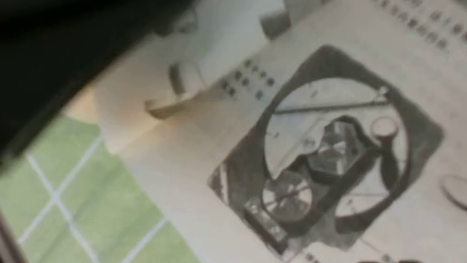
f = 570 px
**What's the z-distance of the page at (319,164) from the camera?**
about 6.8 inches

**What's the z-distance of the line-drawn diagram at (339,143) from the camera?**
about 6.7 inches

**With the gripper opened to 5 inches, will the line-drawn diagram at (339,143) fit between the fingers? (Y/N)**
Y

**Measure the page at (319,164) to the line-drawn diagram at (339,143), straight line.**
about 0.3 inches

